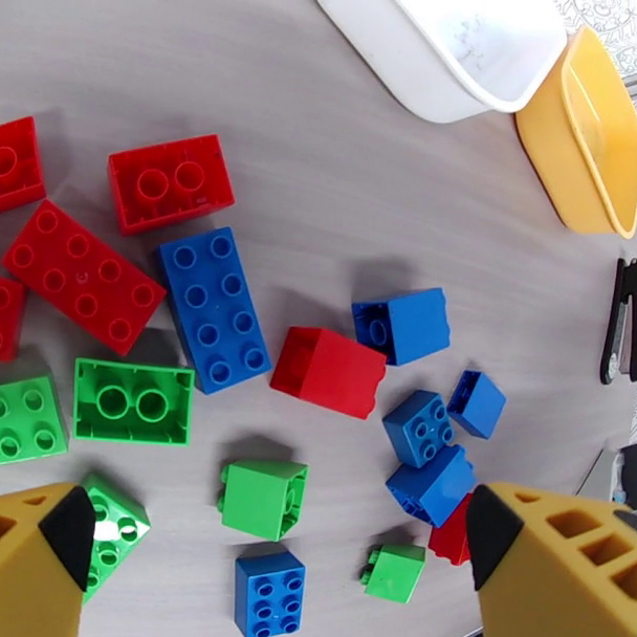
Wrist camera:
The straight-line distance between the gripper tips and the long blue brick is 4.1 inches.
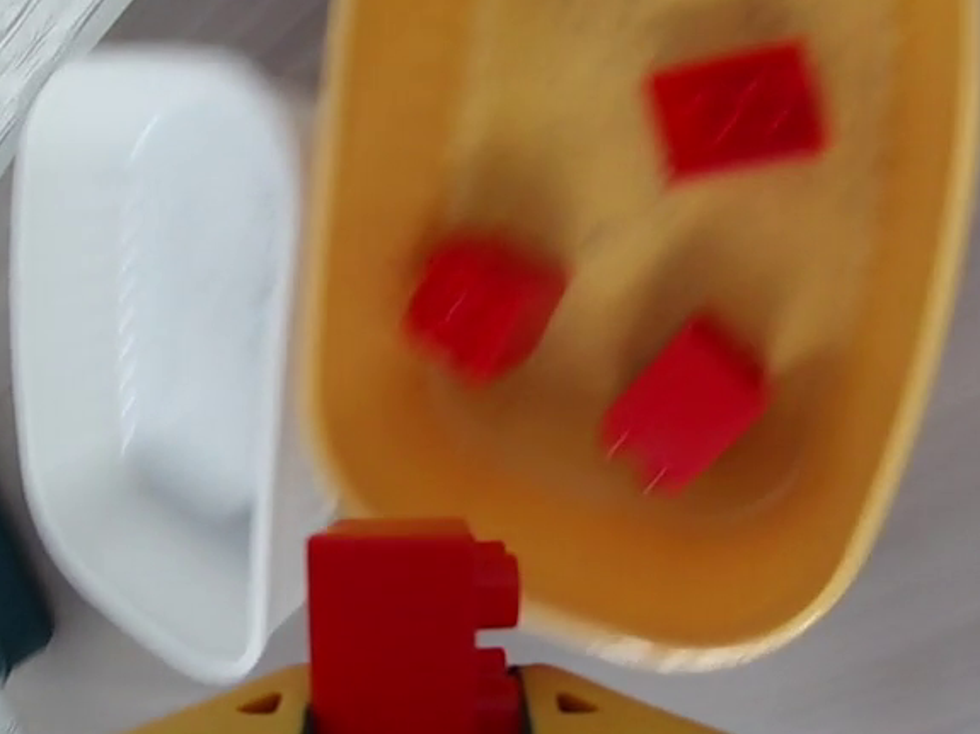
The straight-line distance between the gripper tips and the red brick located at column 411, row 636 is 0.9 inches.
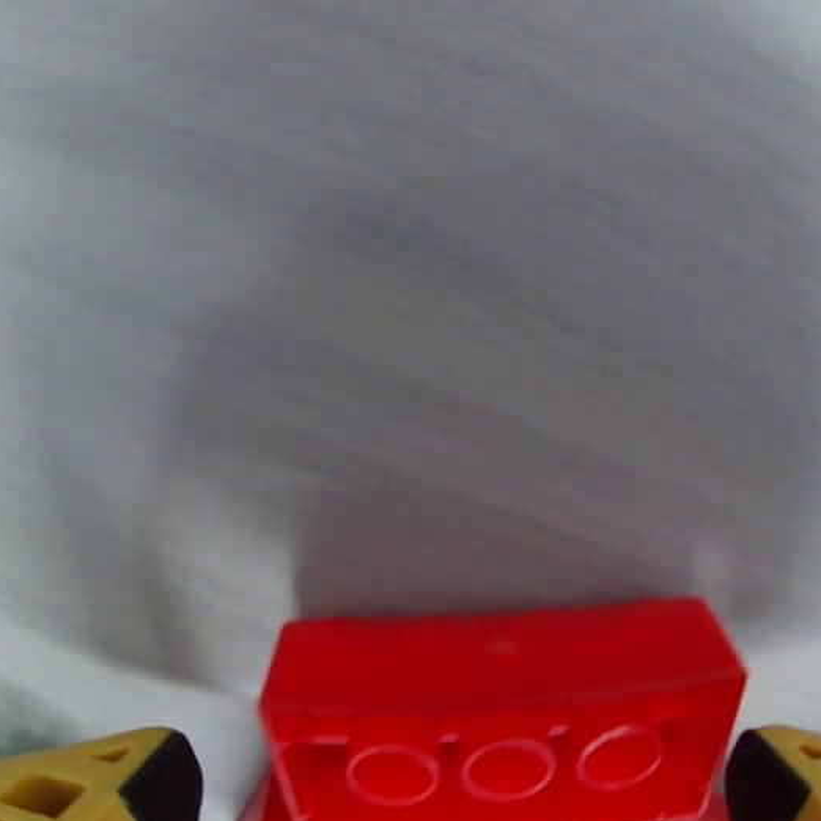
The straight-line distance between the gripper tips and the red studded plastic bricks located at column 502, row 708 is 0.9 inches.
